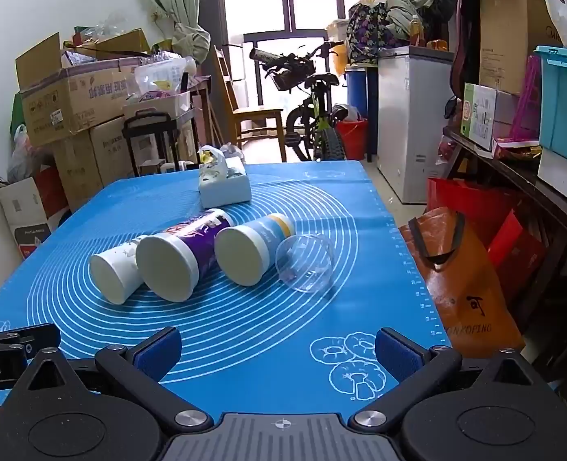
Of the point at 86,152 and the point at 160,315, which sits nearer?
the point at 160,315

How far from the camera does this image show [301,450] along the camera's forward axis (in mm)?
45

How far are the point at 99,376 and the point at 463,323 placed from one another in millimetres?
651

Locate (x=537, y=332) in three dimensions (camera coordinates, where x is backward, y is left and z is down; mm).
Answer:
(-622, -748, 274)

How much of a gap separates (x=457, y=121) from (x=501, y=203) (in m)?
0.473

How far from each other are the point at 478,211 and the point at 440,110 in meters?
0.608

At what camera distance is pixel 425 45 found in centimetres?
118.8

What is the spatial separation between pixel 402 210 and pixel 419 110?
1.711 feet

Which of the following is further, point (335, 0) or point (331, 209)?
point (335, 0)

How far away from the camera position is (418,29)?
3.712 feet

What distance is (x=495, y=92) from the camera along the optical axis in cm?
70.7

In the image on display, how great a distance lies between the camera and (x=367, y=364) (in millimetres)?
236

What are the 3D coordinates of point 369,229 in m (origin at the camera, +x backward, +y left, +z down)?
(-0.434, -0.125, -0.003)

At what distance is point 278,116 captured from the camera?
6.406 ft

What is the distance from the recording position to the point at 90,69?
0.767 meters

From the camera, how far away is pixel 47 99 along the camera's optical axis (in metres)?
0.698

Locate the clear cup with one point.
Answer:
(305, 264)

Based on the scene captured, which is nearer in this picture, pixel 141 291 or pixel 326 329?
pixel 326 329
